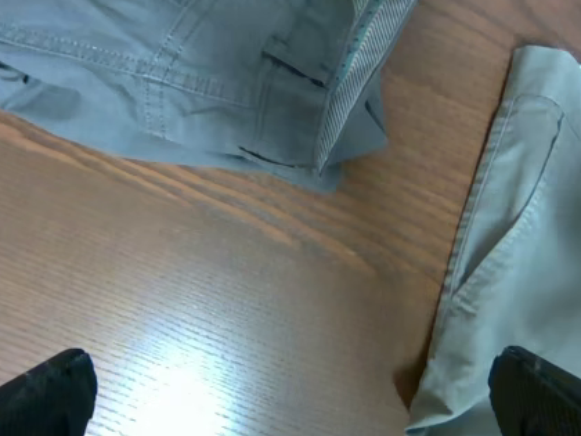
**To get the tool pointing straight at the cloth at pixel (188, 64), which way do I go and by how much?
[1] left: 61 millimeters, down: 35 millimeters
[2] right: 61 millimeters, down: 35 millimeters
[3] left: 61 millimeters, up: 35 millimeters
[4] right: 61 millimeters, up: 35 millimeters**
3

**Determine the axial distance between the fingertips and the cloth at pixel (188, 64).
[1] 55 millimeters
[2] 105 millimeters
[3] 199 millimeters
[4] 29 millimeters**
3

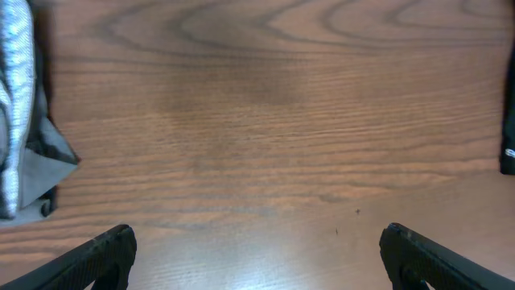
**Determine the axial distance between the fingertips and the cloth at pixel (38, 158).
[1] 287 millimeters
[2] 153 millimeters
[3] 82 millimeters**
2

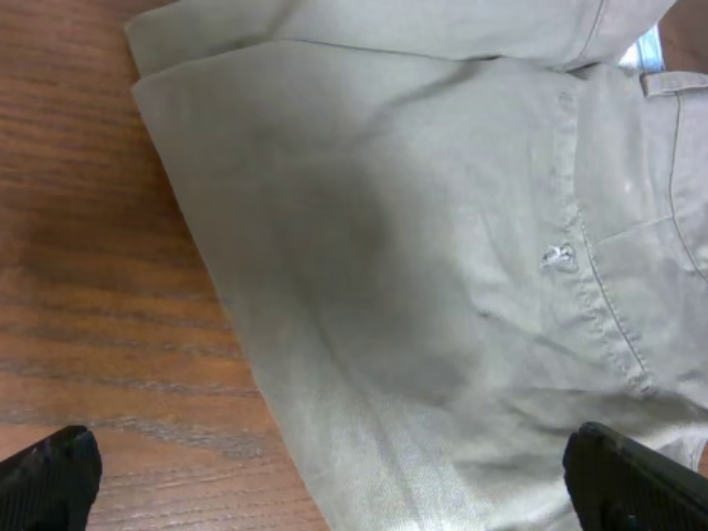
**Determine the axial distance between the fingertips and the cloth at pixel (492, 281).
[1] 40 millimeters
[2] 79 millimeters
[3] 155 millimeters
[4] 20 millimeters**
3

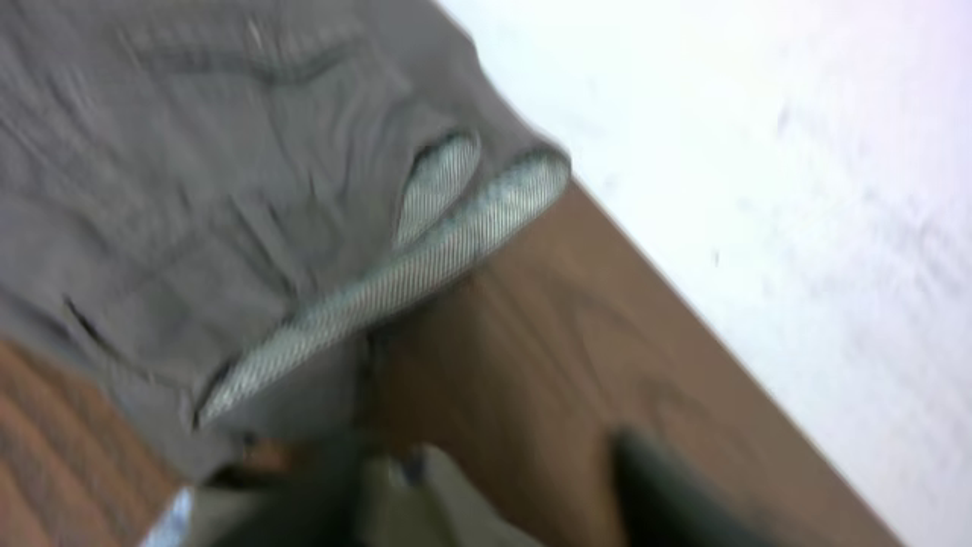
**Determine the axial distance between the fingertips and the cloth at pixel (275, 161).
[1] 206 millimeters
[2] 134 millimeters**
2

